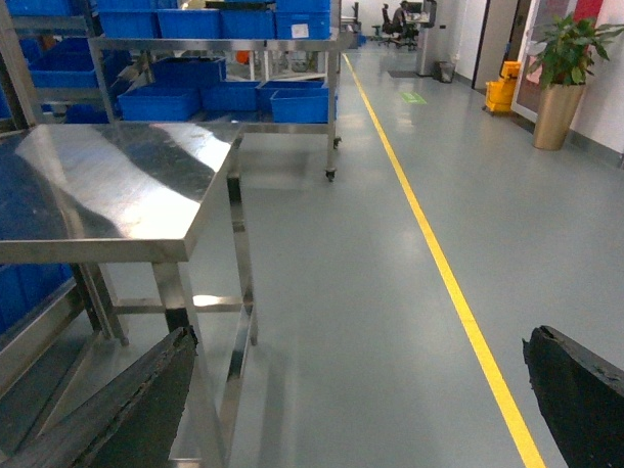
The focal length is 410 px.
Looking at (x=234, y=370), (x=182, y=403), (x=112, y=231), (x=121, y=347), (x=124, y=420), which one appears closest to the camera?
(x=124, y=420)

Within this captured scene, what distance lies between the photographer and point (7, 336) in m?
1.113

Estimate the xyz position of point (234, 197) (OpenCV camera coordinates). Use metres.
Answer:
(-0.213, -0.100, 1.144)

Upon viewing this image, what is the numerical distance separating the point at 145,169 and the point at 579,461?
85.1 centimetres

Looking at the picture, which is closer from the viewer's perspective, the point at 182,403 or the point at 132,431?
the point at 132,431

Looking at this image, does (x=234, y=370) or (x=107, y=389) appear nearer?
(x=107, y=389)

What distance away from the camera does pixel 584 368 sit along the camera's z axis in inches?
3.25

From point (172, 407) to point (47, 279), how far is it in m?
1.474

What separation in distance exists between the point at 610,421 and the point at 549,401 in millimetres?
16

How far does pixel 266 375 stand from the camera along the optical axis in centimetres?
135.0

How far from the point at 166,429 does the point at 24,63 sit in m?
1.284

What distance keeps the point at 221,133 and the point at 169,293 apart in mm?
542

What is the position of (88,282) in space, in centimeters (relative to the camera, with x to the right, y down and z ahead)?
(-71.2, 15.6, 131.2)

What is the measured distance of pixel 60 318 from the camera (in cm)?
127.9

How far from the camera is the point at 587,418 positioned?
0.079m

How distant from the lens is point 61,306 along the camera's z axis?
1.287m

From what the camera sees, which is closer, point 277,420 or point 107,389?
point 107,389

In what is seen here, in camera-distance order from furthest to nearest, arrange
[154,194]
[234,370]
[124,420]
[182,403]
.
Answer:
[234,370] > [154,194] > [182,403] > [124,420]

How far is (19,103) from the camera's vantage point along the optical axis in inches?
41.65

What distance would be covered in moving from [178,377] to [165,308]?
0.580 metres

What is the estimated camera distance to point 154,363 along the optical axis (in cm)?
8.2

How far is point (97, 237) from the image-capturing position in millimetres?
573

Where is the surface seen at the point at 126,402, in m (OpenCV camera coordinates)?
(-0.032, 0.030, 0.071)
